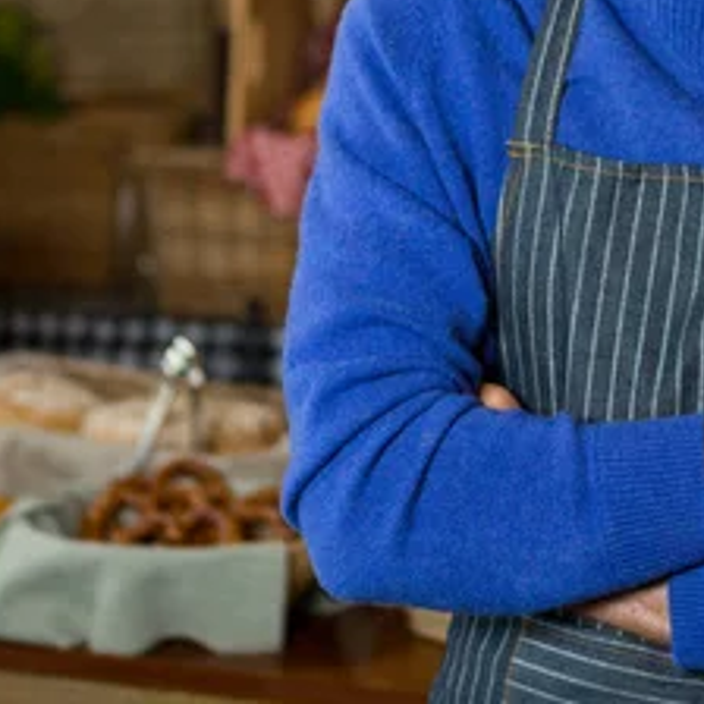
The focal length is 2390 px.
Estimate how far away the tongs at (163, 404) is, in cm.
294.9
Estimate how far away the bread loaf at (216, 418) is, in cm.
301.0
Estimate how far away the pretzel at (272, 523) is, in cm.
272.3
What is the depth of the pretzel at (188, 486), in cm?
278.5
